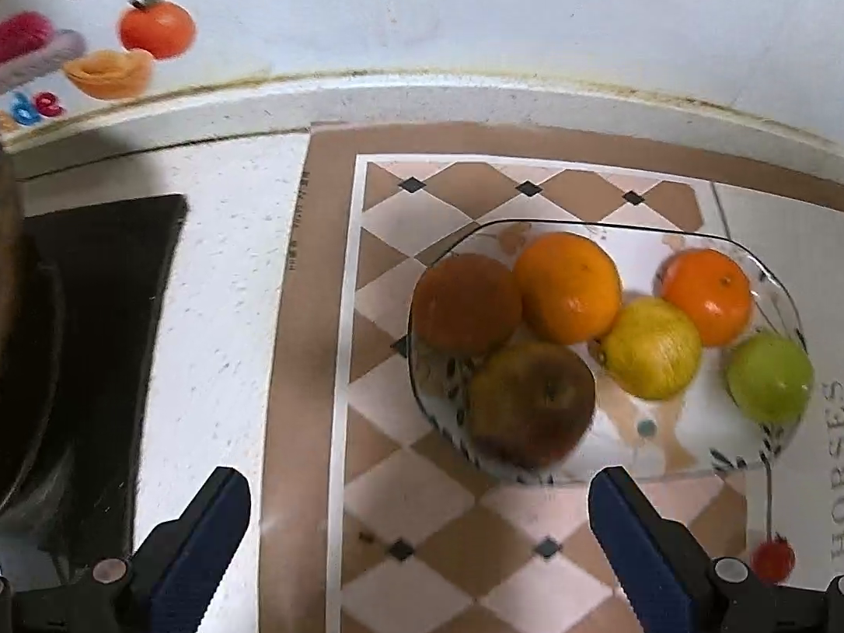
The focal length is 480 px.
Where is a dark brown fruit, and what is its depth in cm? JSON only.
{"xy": [466, 302], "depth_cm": 23.0}
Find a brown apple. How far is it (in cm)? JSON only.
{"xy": [532, 403], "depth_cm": 20.9}
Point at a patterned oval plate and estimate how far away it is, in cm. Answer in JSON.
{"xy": [775, 437], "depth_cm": 23.9}
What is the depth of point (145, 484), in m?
0.261
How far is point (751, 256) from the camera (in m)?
0.275
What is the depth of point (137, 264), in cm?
30.6
